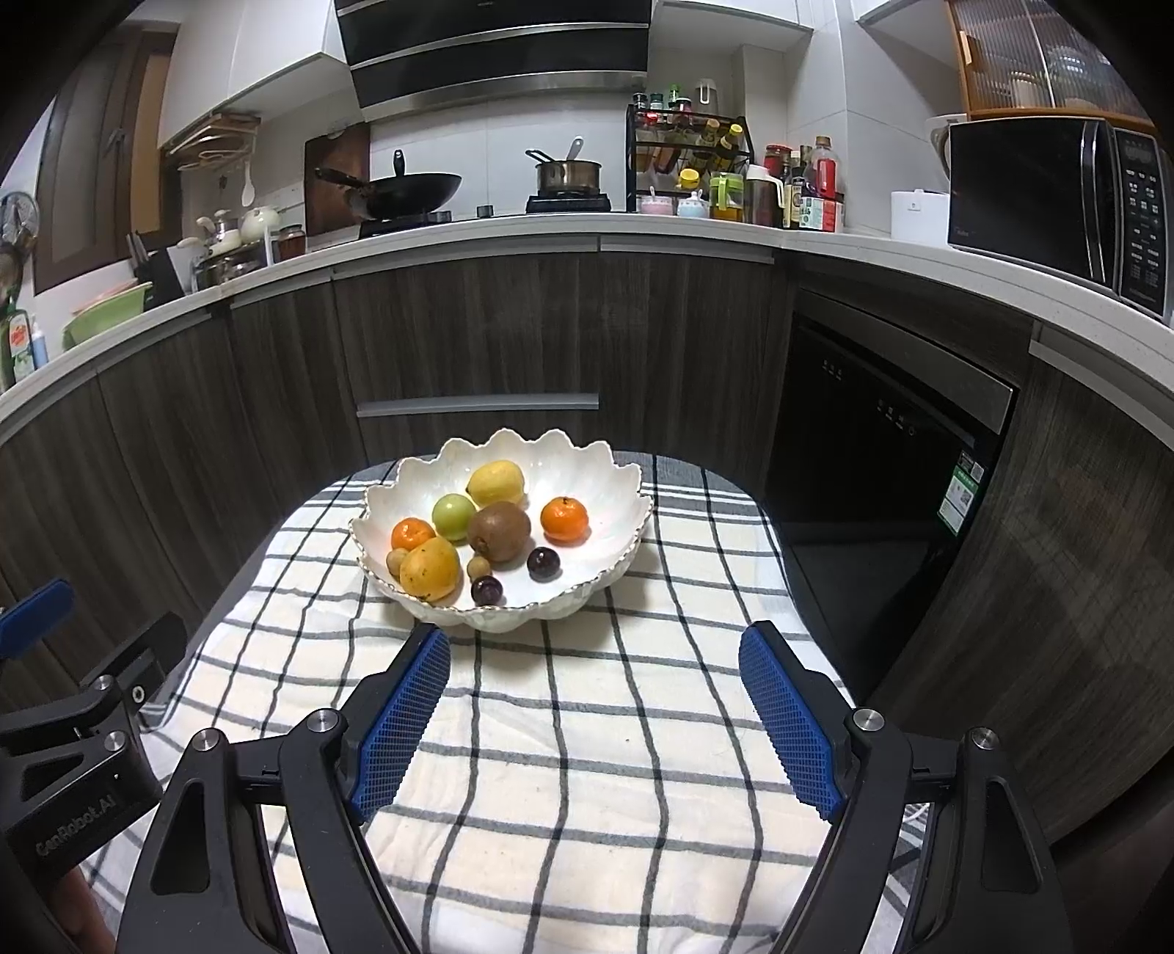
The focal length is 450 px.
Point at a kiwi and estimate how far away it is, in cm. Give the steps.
Location: (499, 531)
Edges: (478, 552), (521, 509)
Apparent size = √((521 − 478)² + (552 − 509)²) = 61 px
Physical size ≈ 5.7 cm
Depth = focal length × physical size / apparent size = 450 × 5.7 / 61 = 42.0 cm
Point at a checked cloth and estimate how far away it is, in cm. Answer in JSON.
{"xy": [596, 793], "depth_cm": 24.7}
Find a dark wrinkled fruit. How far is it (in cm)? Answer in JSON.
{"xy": [544, 564], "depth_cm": 40.2}
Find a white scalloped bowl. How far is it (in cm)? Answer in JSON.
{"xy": [556, 468], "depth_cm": 51.7}
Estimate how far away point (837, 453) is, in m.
0.68
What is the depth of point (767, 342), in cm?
86.7
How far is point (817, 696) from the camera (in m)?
0.08
